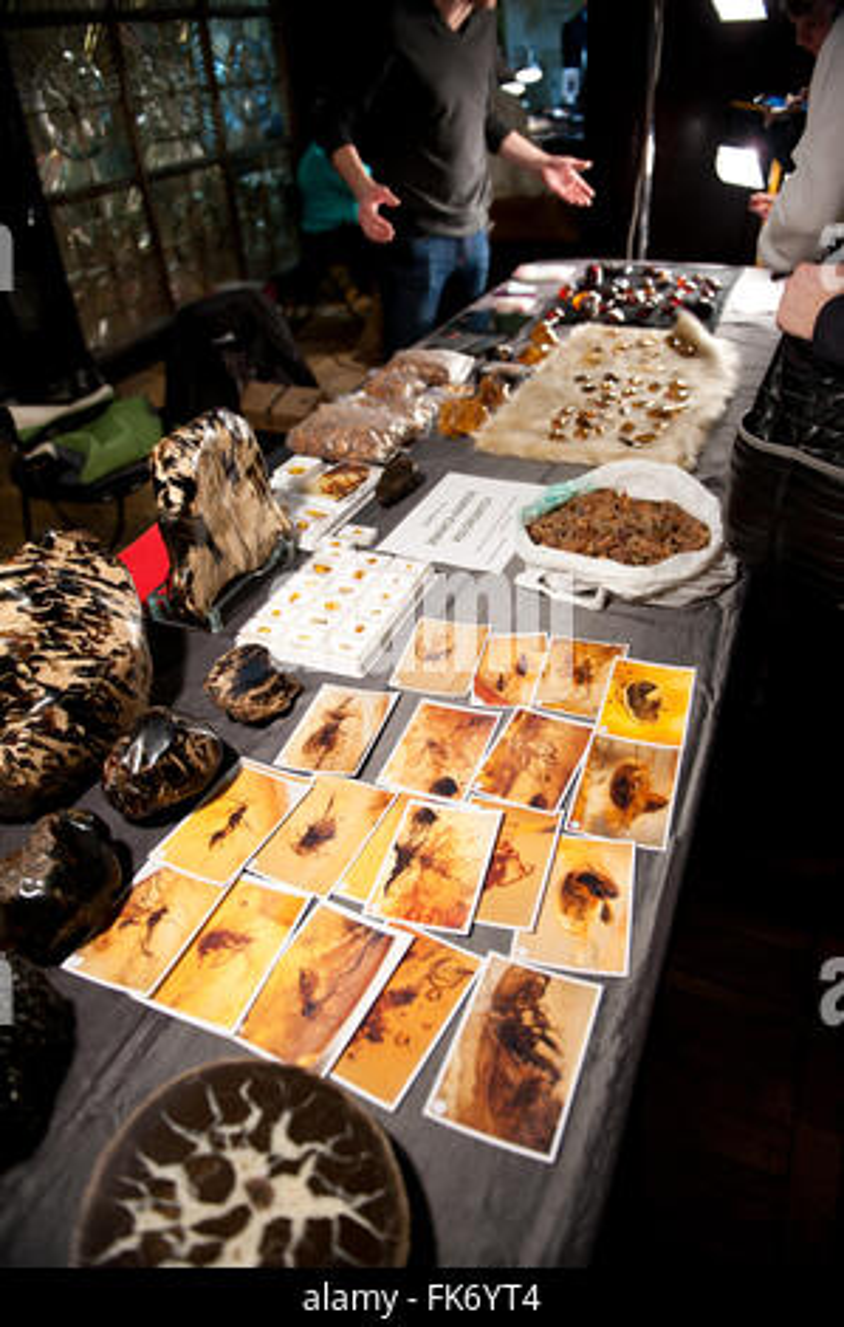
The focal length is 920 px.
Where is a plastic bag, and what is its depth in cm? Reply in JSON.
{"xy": [611, 568], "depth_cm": 101.3}
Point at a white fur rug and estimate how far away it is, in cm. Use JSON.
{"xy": [619, 396], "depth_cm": 142.2}
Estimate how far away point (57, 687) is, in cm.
80.6
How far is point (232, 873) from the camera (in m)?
0.77
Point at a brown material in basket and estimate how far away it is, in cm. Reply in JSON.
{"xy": [619, 529], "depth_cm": 106.6}
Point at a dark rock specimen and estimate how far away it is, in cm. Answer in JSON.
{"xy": [246, 1178], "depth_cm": 57.4}
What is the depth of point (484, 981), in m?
0.68
